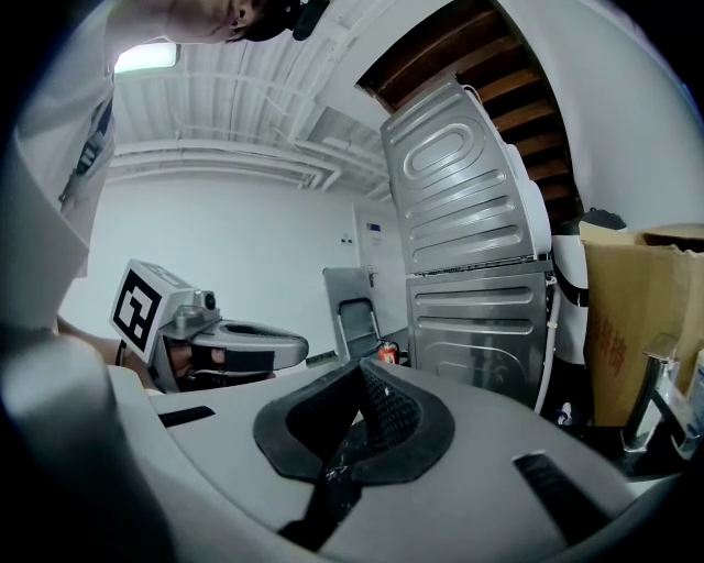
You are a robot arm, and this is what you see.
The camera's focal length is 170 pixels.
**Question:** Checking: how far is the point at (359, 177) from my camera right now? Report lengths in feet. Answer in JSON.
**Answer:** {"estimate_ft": 7.4}

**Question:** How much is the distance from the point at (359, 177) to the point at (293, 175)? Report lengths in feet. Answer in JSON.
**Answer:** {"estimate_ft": 3.2}

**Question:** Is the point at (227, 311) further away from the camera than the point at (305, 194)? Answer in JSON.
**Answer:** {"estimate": false}

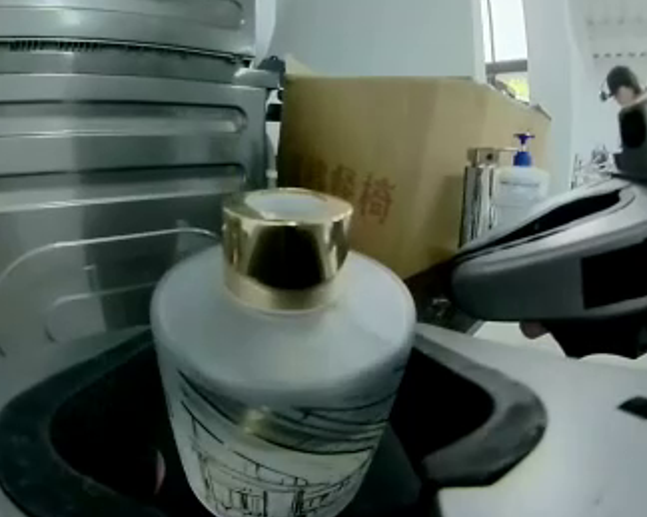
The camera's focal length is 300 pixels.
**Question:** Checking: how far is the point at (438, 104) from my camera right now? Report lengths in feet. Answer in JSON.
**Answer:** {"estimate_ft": 1.4}

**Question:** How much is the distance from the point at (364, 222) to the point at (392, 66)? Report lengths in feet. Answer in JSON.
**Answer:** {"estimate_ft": 2.6}

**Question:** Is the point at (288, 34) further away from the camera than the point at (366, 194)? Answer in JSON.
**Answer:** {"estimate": true}

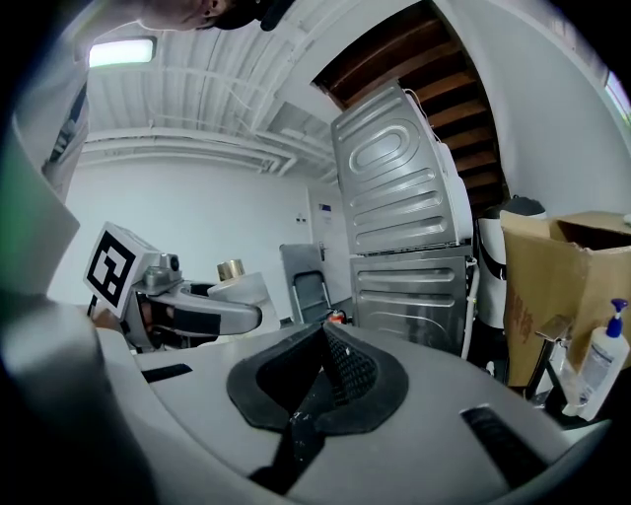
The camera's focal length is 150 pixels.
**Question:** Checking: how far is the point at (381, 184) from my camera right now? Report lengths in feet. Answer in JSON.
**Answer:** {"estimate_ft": 1.9}

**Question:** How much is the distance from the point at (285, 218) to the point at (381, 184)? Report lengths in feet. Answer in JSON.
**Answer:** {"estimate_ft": 5.6}

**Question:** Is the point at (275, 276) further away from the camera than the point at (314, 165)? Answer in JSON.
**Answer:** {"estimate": false}

